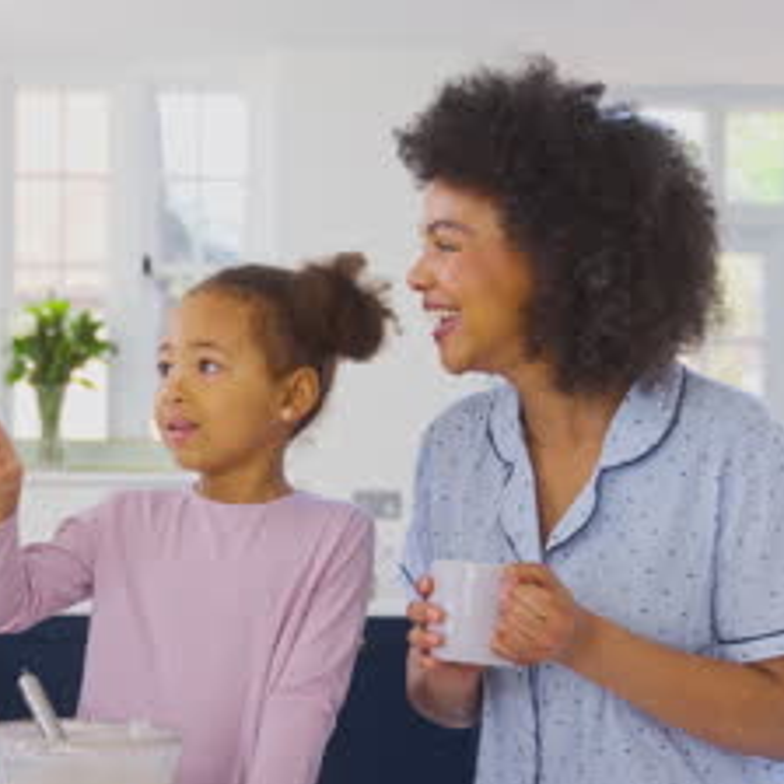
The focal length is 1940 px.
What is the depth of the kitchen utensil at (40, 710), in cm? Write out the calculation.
Opposite edges: (22, 670), (57, 742)
Real size: about 5.9 cm
Size in pixels = sqrt((57 - 22)^2 + (742 - 670)^2) = 80 px
Depth = focal length * real size / size in pixels = 1940 * 5.9 / 80 = 143.1 cm
